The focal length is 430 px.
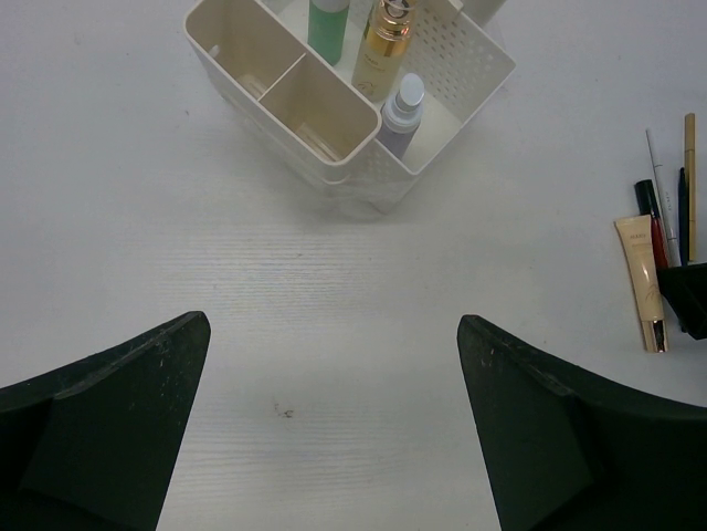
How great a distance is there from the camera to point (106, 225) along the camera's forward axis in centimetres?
35.2

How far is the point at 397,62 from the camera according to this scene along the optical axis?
0.34 metres

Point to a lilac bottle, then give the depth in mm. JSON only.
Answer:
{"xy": [403, 111], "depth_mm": 293}

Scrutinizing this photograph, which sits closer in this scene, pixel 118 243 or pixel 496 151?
pixel 118 243

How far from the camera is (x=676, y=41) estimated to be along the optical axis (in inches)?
17.50

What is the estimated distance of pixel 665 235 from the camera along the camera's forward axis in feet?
1.35

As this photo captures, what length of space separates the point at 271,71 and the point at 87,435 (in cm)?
26.8

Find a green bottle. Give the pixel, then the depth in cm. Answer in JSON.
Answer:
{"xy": [328, 27], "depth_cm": 33.7}

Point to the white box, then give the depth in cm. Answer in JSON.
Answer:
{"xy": [322, 93], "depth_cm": 27.4}

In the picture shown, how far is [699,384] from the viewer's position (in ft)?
1.30

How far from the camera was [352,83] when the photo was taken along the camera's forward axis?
388 millimetres

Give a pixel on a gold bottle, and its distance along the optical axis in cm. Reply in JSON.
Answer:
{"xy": [383, 50], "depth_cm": 32.1}

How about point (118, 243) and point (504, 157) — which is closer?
point (118, 243)

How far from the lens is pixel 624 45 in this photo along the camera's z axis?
17.18 inches

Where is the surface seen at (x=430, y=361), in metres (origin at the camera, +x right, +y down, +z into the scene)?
(0.069, 0.076, 0.369)

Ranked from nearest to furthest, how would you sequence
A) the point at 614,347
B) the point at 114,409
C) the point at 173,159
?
the point at 114,409 → the point at 173,159 → the point at 614,347

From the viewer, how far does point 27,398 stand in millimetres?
74

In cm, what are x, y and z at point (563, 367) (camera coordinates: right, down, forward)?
(4.7, 2.1, 9.4)

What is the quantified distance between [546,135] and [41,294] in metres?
0.46

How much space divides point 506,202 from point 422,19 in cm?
17.2

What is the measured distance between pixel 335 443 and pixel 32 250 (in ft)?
0.95
